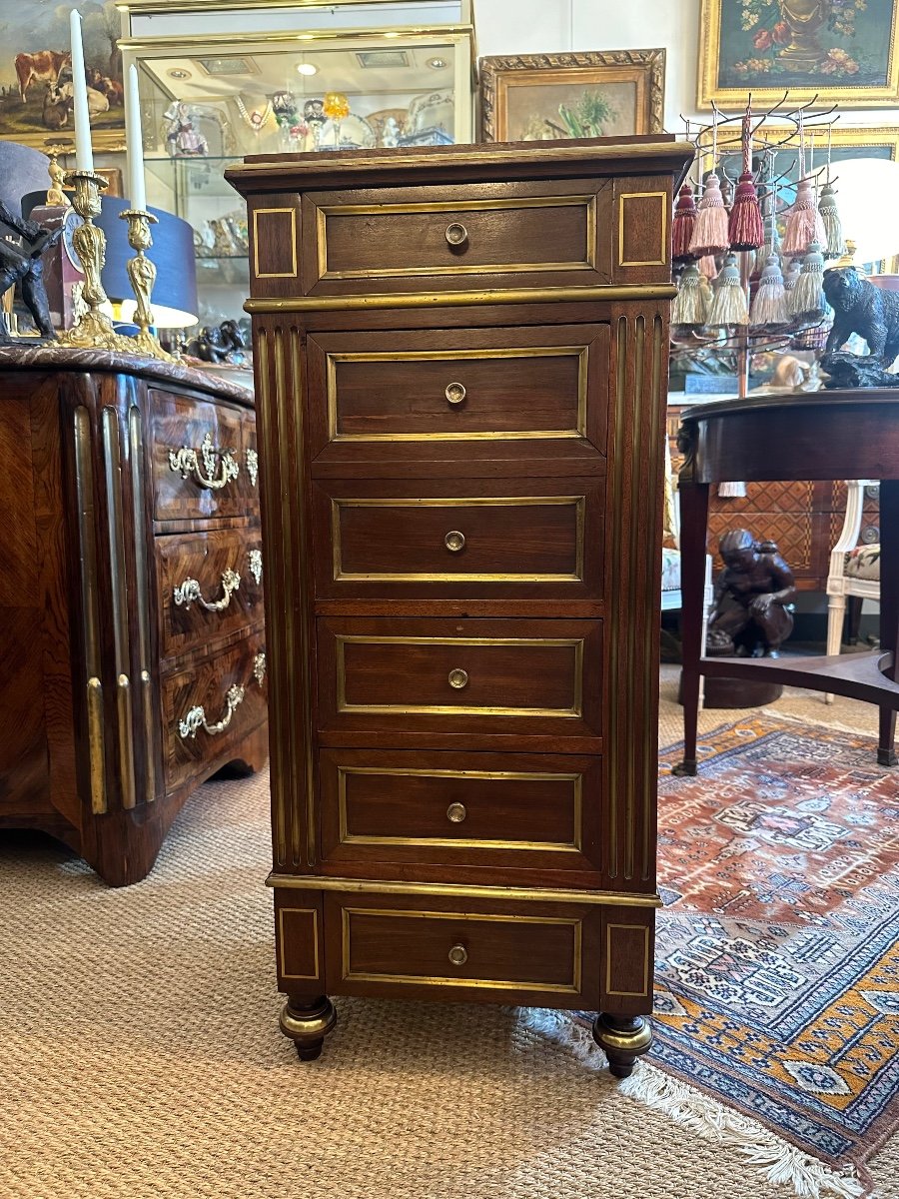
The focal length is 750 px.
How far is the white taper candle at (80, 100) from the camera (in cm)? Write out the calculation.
Edge pixels: (75, 9), (85, 171)
Actual size: about 34.2 cm
Size in the image = sqrt((85 - 75)^2 + (171 - 9)^2) = 162 px
Depth = focal length * actual size / size in the image = 750 * 34.2 / 162 = 158.3 cm
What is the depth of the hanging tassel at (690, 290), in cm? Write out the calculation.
Edge pixels: (696, 262), (683, 326)
Actual size: about 22.8 cm
Size in the image = sqrt((696 - 683)^2 + (326 - 262)^2) = 65 px
Depth = focal length * actual size / size in the image = 750 * 22.8 / 65 = 263.1 cm
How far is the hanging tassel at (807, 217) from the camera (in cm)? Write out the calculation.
Edge pixels: (807, 178), (822, 248)
Actual size: about 24.4 cm
Size in the image = sqrt((822 - 807)^2 + (248 - 178)^2) = 72 px
Depth = focal length * actual size / size in the image = 750 * 24.4 / 72 = 254.2 cm
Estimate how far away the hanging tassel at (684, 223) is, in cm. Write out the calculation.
Edge pixels: (689, 185), (677, 262)
Actual size: about 26.3 cm
Size in the image = sqrt((689 - 677)^2 + (262 - 185)^2) = 78 px
Depth = focal length * actual size / size in the image = 750 * 26.3 / 78 = 252.9 cm
